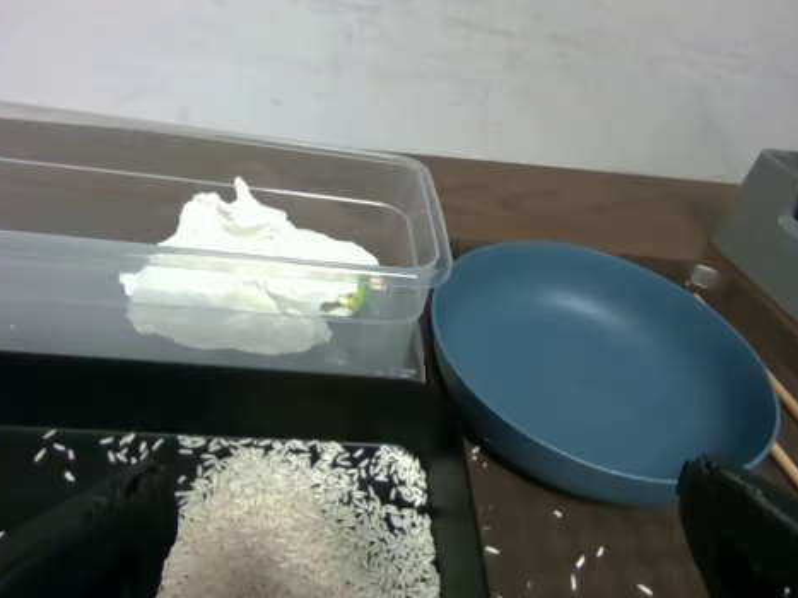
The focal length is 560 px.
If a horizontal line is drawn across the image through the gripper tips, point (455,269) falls above it.
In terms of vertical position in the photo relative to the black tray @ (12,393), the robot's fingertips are further down.
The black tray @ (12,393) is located 244 mm from the end effector's fingertips.
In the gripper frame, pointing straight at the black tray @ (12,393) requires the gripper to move down.
